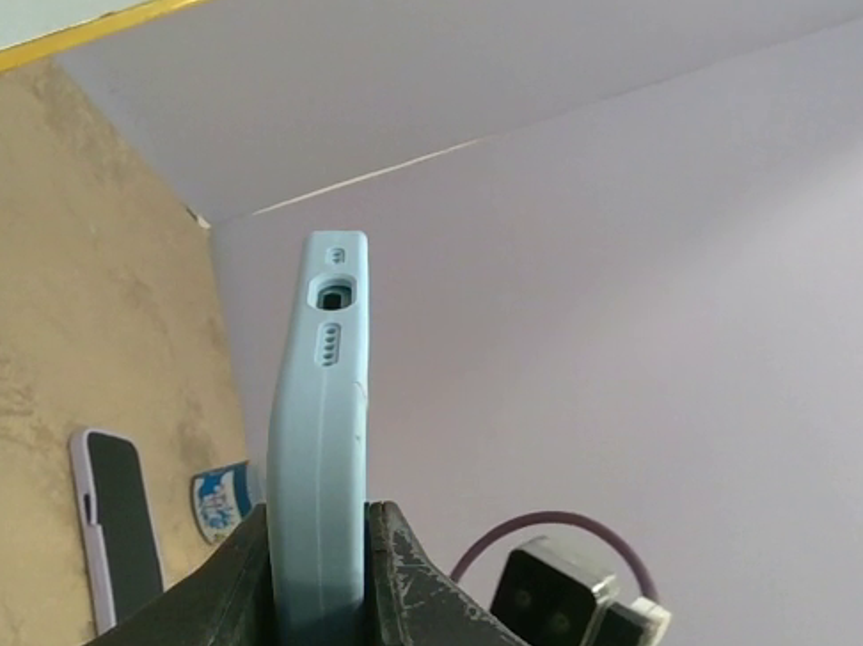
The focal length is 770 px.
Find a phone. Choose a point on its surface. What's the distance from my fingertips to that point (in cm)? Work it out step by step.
Where the fingertips would meet: pixel (329, 516), depth ≈ 14.8 cm
Phone: pixel (318, 416), depth ≈ 9.4 cm
Forward = object depth - fingertip depth = 9.4 - 14.8 = -5.4 cm
Right of the fingertips ≈ 0.1 cm
Down from the fingertips ≈ -2.1 cm
Straight-line distance = √(forward² + right² + down²) = √((-5.4)² + 0.1² + (-2.1)²) = 5.8 cm
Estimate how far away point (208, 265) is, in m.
0.88
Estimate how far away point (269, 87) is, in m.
0.74
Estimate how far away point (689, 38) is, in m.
0.81
